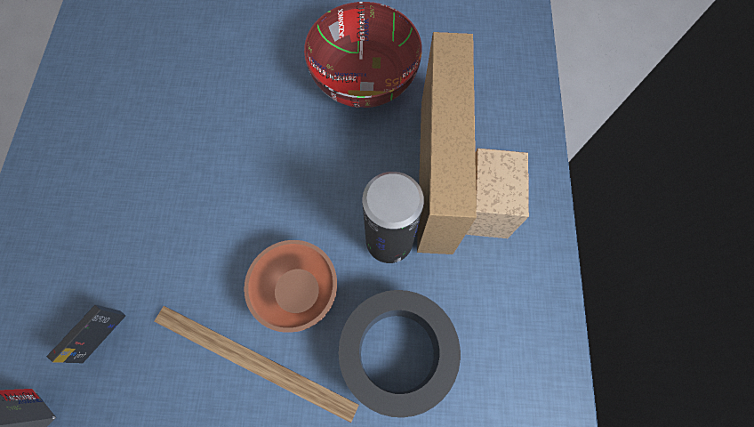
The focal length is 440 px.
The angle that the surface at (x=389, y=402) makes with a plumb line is 90°.
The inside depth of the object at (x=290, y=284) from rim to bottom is 3.6 cm.
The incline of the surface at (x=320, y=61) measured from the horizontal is 53°.
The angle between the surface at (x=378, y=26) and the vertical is 28°.
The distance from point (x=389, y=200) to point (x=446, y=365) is 16.6 cm.
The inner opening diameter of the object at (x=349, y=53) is 13.5 cm.
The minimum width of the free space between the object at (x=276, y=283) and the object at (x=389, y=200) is 4.3 cm.
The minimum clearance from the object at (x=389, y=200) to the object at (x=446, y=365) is 3.7 cm.
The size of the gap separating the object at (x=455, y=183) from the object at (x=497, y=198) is 1.0 cm.
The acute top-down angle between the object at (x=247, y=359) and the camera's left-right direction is 25°.
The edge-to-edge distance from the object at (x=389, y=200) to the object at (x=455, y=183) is 0.5 cm.
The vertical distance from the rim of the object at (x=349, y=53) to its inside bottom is 5.2 cm.
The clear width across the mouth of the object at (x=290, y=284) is 8.6 cm.
